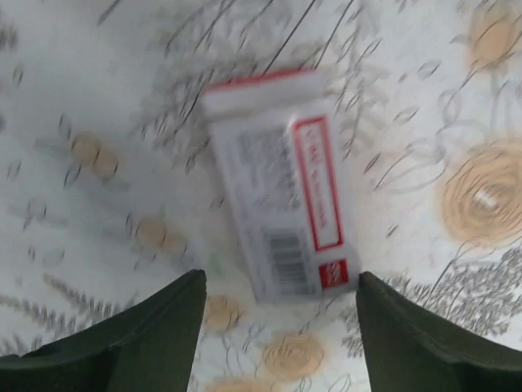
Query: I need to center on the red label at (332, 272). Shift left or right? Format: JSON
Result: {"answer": "right"}
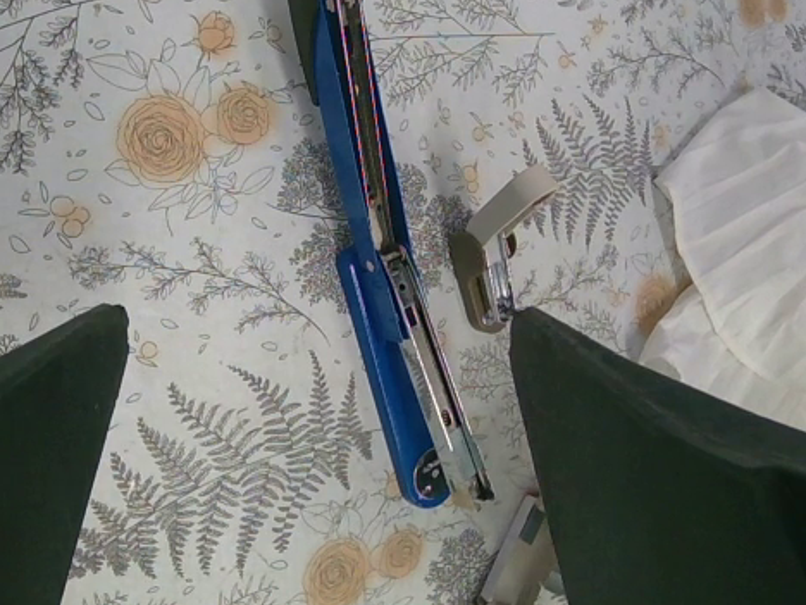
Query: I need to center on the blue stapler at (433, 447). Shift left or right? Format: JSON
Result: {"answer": "right"}
